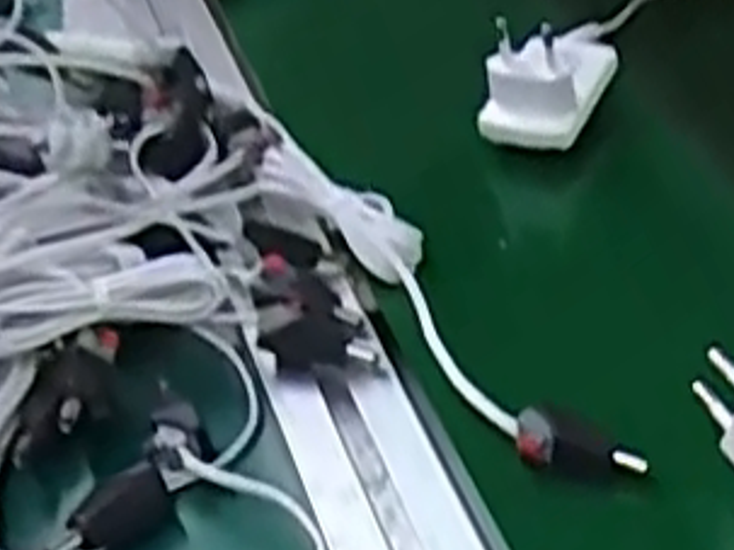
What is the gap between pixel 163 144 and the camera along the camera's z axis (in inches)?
21.72

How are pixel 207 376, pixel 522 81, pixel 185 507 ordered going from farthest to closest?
1. pixel 522 81
2. pixel 207 376
3. pixel 185 507

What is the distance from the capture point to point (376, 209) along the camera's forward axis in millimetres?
499

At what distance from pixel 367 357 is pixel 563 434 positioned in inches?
3.12

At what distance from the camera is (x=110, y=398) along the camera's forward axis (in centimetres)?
45.0

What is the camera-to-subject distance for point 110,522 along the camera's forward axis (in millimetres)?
410

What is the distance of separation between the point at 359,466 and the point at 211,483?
44 millimetres

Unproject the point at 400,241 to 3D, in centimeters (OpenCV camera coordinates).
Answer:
(1.3, -1.2, 50.3)

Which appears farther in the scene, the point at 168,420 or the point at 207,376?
the point at 207,376

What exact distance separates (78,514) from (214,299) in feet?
0.28

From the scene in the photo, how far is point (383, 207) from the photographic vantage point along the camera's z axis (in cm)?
49.7

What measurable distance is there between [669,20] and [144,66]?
23.3cm

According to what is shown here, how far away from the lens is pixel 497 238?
1.623ft

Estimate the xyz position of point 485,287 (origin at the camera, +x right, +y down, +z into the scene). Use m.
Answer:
(0.043, 0.004, 0.499)

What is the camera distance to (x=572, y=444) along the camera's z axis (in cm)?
39.9

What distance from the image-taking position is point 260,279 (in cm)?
47.6

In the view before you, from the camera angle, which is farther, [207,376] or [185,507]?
[207,376]

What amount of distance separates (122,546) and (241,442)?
0.05 m

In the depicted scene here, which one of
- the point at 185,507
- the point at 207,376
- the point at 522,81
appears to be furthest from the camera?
the point at 522,81

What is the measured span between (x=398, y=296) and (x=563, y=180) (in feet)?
0.30

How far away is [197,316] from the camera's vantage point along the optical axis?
46.1 cm

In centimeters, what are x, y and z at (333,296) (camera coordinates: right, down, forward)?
(-1.1, 0.7, 46.9)
